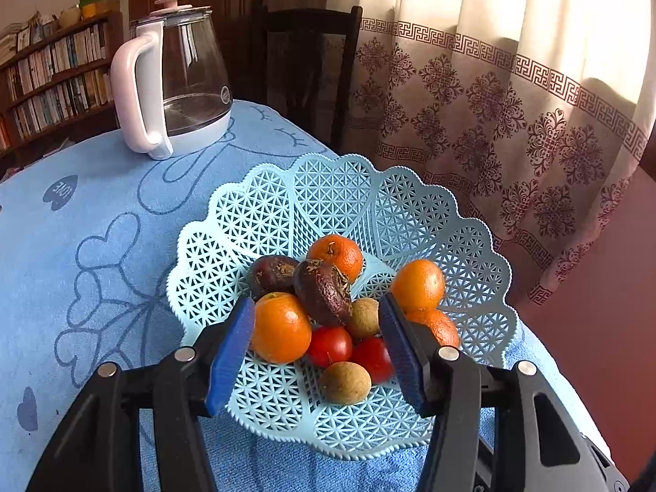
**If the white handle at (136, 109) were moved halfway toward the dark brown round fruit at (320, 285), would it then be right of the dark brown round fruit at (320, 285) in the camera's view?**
no

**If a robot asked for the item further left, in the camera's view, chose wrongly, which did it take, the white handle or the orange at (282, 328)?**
the orange

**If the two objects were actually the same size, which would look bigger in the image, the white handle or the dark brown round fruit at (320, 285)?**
the dark brown round fruit

